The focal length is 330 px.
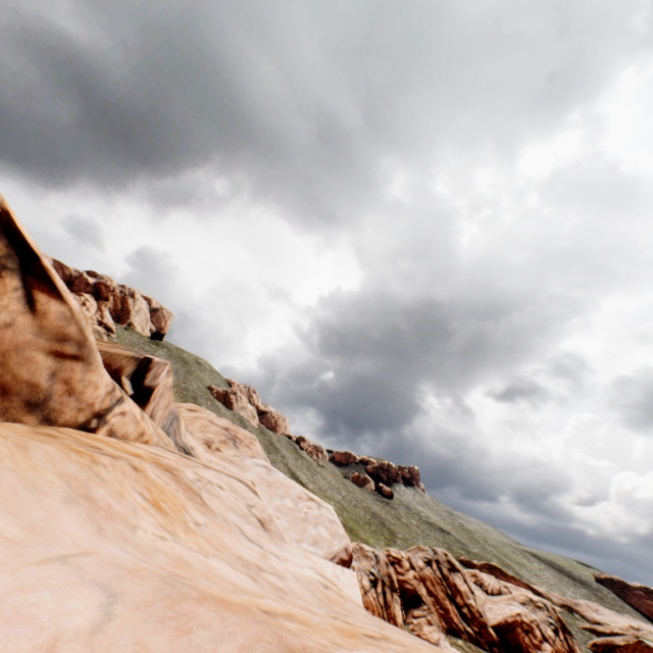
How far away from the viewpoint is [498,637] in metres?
42.3

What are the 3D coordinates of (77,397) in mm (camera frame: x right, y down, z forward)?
(-5154, 1465, 6746)

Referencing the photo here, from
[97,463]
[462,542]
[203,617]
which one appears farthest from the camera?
[462,542]

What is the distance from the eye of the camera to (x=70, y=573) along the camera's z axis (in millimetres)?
2703

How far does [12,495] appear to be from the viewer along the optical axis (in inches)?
133

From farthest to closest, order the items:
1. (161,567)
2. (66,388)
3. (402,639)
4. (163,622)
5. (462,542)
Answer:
(462,542), (66,388), (402,639), (161,567), (163,622)

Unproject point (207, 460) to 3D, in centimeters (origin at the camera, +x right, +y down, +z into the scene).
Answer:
(-675, 762, 1855)

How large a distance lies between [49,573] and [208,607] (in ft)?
4.27

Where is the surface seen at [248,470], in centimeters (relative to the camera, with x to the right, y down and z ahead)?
(-493, 913, 2064)

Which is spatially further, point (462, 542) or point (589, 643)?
point (462, 542)

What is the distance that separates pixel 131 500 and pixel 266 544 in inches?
123

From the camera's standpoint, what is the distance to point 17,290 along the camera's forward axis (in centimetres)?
591

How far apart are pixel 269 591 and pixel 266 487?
1689cm

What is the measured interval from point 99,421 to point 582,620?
300ft

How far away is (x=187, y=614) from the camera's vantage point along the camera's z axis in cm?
266

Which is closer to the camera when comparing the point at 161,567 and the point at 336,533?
the point at 161,567

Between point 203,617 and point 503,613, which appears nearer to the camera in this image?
point 203,617

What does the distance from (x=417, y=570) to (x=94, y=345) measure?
54.1 m

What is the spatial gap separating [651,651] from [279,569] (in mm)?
74961

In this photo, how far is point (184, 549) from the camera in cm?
449

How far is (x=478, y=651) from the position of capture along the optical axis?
39.3 meters

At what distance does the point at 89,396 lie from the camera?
6.99m

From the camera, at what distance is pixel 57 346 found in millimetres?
6453
